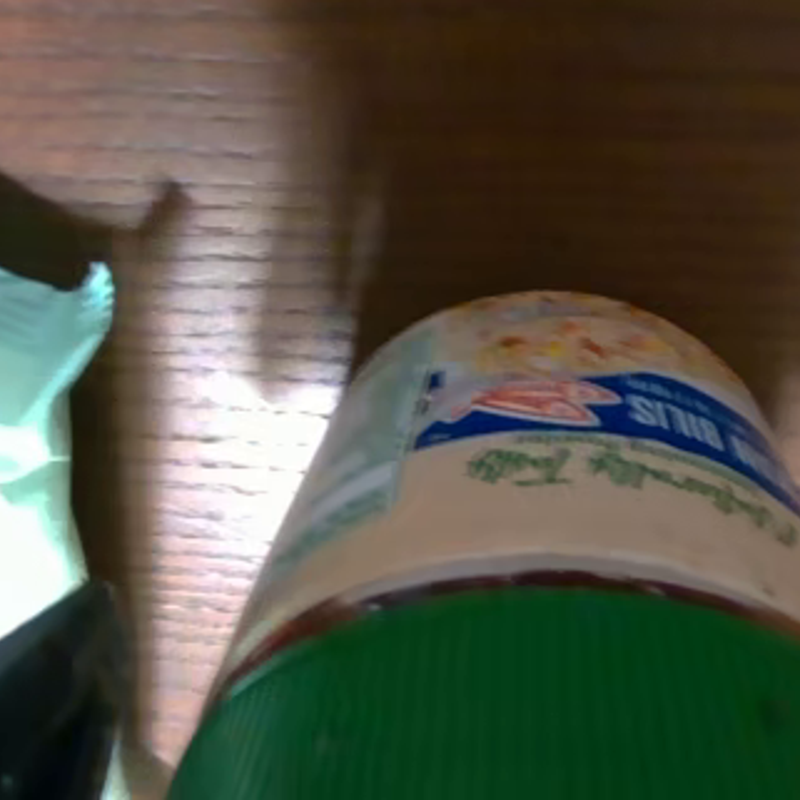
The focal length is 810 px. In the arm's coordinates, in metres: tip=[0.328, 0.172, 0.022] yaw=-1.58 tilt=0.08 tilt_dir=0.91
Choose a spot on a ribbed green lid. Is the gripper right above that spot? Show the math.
Ribbed green lid: pixel (512, 691)
Going straight down, the gripper lands at: (477, 494)
Error right in the picture: about 0.006 m
Error up in the picture: about 0.028 m, after correcting for the viewing angle (in raw pixels, the point is below the landing spot)
Picture right, in the arm's axes = (cos(yaw), sin(yaw)) = (cos(-1.58), sin(-1.58)) = (-0.009, -1.000)
Picture up, in the arm's axes = (-sin(yaw), cos(yaw)) = (1.000, -0.009)
Move = error right * picture right + error up * picture up = 0.006 * (-0.009, -1.000) + 0.028 * (1.000, -0.009) = (0.028, -0.006) m
New position = tip + move = (0.328, 0.172) + (0.028, -0.006) = (0.356, 0.166) m
Distance to move = sqrt(0.028^2 + (-0.006)^2) = 0.029 m
Lined up (within 0.02 m)? 0.029 >= 0.02, so no
